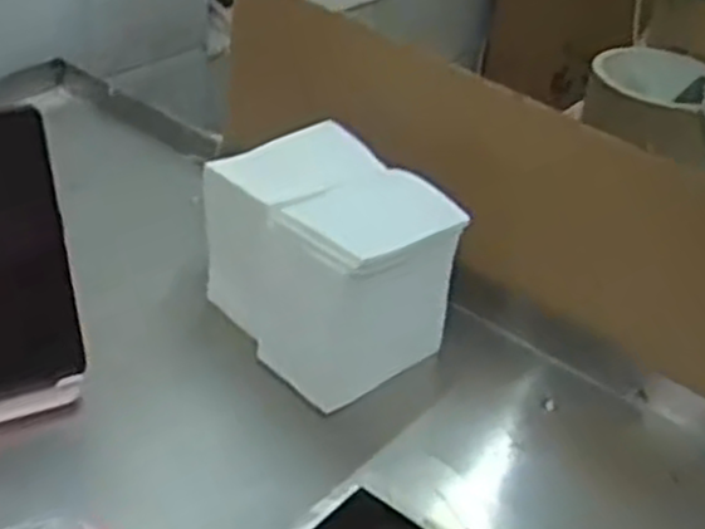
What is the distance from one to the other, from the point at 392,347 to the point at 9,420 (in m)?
0.23

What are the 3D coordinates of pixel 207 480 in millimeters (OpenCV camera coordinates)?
(-81, 121, 553)

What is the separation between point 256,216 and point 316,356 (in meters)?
0.09

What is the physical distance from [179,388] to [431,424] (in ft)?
0.52

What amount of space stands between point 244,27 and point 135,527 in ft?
1.25

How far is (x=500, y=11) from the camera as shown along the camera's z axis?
1.54m

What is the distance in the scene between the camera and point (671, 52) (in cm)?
71.1

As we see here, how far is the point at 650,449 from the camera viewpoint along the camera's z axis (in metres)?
0.61

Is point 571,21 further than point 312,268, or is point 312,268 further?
point 571,21

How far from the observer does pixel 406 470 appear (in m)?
0.57

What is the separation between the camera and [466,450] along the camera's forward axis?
59.5cm

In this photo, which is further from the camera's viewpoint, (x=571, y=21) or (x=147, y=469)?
(x=571, y=21)

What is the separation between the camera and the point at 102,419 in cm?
60.2

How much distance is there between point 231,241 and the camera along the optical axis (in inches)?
24.46

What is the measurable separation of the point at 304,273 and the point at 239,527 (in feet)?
0.47

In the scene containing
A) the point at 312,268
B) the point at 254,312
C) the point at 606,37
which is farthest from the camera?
the point at 606,37

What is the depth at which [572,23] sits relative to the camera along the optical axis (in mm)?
1464

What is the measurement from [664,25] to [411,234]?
311mm

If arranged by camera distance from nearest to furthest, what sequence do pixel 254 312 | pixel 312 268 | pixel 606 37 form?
pixel 312 268 < pixel 254 312 < pixel 606 37

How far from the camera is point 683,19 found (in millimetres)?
708

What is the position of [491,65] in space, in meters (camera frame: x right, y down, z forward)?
(0.231, -0.329, 1.618)

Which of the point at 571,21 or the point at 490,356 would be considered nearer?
the point at 490,356

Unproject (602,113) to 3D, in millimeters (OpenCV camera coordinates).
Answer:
(177, -107, 690)
